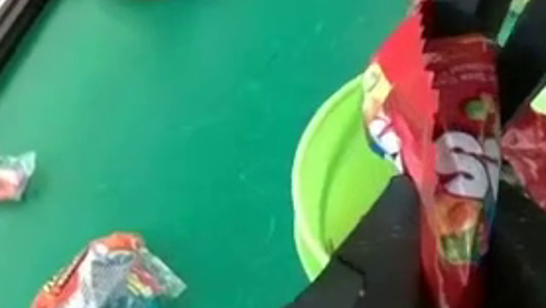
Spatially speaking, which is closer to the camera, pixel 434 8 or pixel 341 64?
pixel 434 8

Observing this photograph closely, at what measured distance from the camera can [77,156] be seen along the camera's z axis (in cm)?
47.8

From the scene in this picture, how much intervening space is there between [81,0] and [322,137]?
338mm

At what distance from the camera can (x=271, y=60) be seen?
505mm

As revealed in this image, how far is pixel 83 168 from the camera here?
18.56 inches

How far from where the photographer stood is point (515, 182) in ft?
0.360

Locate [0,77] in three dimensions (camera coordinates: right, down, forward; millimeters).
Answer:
(-206, -60, 536)

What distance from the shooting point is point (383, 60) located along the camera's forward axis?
0.358ft

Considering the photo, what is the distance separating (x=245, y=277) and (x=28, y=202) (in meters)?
0.160

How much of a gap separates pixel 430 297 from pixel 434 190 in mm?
15

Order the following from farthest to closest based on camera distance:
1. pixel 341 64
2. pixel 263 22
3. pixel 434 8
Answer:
pixel 263 22 > pixel 341 64 > pixel 434 8

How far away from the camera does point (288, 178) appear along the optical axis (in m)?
0.439

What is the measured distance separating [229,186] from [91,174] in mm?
97

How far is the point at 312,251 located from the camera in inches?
11.48

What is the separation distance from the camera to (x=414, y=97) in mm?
96

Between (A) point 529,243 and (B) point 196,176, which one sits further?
(B) point 196,176

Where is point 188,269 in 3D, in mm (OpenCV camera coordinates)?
(-49, 70, 414)

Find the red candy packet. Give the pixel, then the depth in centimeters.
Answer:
(452, 156), 8.9 centimeters
